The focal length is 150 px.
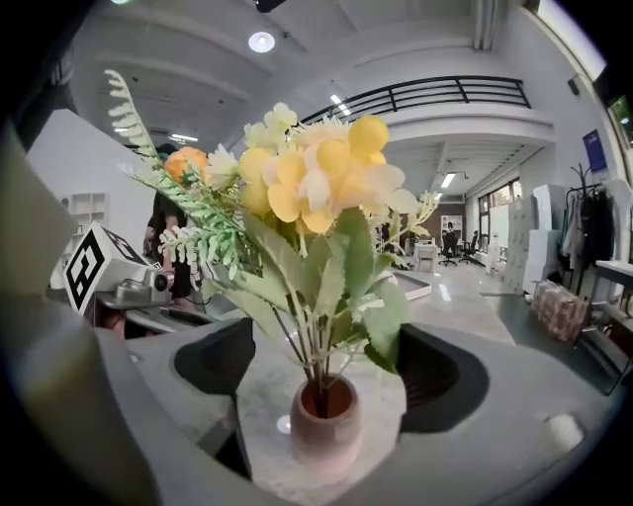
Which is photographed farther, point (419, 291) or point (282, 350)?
point (419, 291)

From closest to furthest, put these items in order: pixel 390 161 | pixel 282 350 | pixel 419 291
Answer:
pixel 282 350 < pixel 419 291 < pixel 390 161

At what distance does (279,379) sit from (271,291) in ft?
0.720

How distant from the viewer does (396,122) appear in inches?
69.01

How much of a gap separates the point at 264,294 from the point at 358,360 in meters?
0.251

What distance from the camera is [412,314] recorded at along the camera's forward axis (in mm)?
338

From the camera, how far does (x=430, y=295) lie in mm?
427

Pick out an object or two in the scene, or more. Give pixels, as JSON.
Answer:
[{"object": "vase", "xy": [323, 427]}]

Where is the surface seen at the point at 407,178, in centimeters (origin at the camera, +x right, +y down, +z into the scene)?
(257.5, -207.2, 369.8)

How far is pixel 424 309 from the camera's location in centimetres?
35.3

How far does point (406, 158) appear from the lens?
2.737 meters

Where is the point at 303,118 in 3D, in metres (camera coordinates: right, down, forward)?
(-0.375, -3.215, 2.929)

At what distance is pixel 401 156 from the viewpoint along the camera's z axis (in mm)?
2690

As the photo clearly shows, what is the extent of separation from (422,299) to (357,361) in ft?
1.068

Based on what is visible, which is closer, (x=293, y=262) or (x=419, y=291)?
(x=293, y=262)

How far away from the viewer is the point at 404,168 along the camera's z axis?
125.20 inches

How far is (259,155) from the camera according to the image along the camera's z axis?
0.214ft
